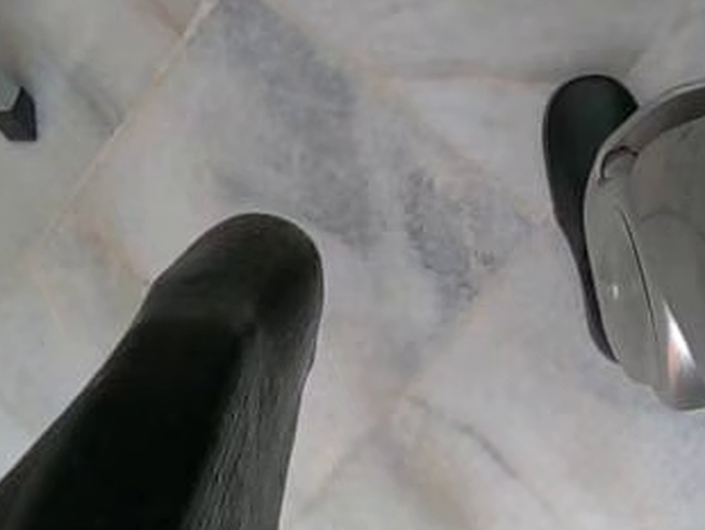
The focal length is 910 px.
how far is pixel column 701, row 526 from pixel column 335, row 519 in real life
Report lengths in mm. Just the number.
250
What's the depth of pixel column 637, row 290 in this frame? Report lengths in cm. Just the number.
30
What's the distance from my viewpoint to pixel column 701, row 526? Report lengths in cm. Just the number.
59
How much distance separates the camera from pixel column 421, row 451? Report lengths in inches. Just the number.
24
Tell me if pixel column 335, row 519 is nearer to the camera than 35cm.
No
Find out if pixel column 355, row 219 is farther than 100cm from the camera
No
